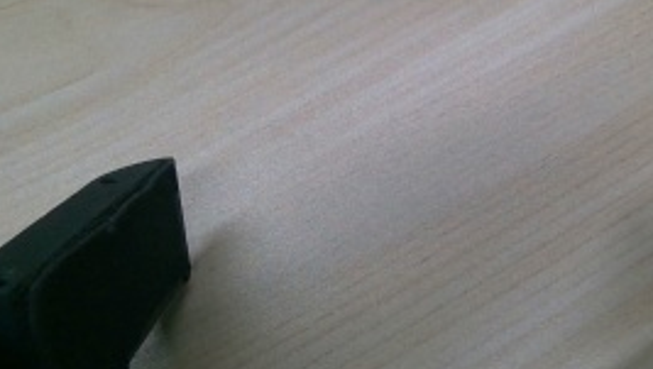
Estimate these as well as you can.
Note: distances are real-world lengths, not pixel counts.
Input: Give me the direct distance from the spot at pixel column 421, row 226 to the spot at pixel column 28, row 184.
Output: 81 millimeters
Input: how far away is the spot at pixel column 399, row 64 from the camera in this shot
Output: 118 millimeters
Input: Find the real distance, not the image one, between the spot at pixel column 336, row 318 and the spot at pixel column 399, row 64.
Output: 57 millimeters
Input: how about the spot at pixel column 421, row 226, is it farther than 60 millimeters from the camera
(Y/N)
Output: Y
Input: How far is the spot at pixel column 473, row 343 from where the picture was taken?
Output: 95 millimeters
